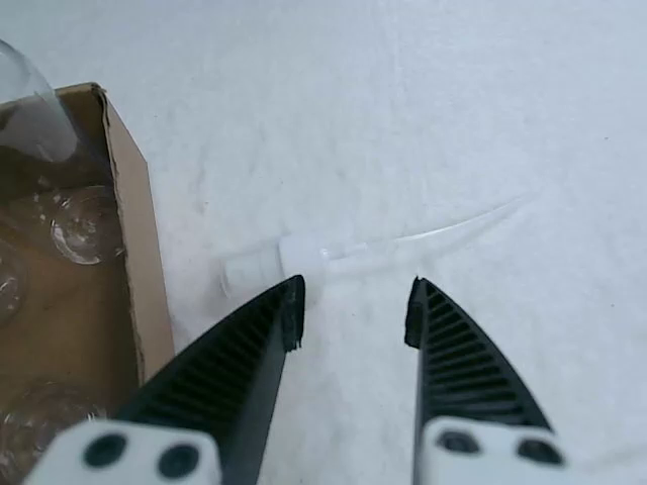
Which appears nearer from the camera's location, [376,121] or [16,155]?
[16,155]

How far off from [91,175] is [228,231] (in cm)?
6.4

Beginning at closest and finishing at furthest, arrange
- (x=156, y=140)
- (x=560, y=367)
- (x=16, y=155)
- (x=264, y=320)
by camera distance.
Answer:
(x=264, y=320)
(x=16, y=155)
(x=560, y=367)
(x=156, y=140)

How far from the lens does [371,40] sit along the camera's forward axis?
0.278 meters

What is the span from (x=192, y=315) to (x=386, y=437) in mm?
94

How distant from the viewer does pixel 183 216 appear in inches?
8.63

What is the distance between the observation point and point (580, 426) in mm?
179

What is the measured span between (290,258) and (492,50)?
0.601ft

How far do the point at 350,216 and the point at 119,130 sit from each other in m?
0.107

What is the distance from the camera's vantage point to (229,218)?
0.719 feet

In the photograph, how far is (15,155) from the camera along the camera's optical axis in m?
0.155

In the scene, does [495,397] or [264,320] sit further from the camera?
[264,320]

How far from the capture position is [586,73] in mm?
268

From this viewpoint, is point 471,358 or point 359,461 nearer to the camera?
point 471,358

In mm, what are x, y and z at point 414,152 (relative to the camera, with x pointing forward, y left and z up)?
(239, -43, 48)

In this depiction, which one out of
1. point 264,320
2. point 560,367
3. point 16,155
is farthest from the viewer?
point 560,367

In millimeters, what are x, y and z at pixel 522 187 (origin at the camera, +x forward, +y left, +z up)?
(230, -95, 28)

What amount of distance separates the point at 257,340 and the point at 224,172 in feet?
0.455

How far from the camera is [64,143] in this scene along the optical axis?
0.162 meters

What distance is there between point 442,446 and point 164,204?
0.184 meters

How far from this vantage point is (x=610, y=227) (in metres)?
0.220

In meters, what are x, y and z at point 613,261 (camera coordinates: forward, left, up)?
(0.211, -0.129, -0.008)

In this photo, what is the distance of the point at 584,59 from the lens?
0.273 metres
